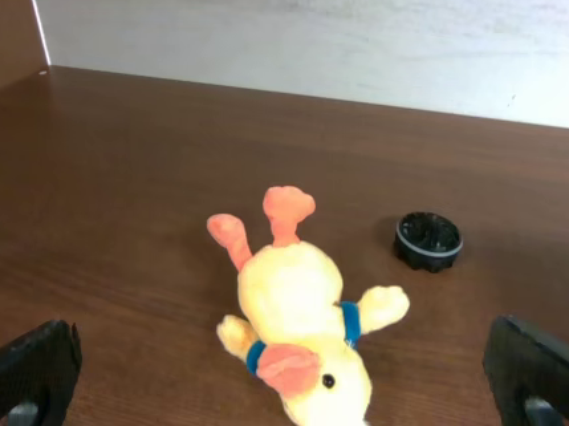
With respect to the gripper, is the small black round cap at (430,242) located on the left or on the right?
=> right
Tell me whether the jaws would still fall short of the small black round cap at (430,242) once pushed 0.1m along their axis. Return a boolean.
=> true
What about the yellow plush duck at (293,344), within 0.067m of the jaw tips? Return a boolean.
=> false
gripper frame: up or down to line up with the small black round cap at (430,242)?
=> down
